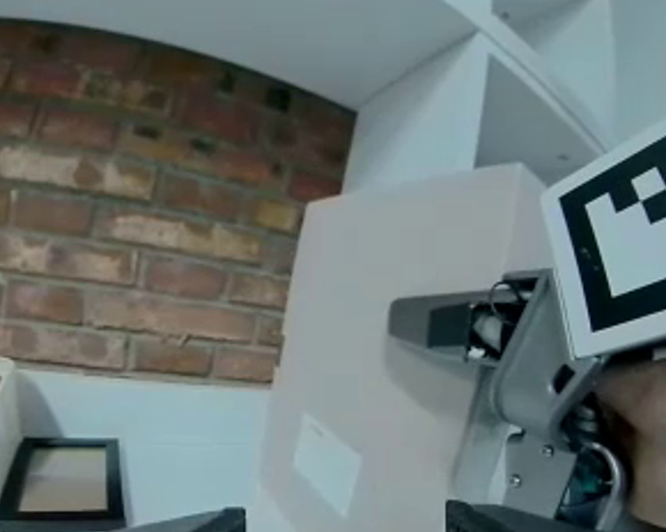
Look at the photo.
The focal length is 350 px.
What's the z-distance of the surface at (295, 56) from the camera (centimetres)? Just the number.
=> 40.6
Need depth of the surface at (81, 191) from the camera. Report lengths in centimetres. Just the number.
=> 41.2
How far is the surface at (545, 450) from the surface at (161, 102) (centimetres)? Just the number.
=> 56.0
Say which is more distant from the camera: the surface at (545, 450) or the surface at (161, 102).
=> surface at (161, 102)
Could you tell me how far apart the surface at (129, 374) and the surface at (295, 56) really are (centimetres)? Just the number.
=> 47.1
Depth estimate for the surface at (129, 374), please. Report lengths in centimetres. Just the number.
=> 43.3
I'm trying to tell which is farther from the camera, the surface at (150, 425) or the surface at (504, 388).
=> surface at (150, 425)
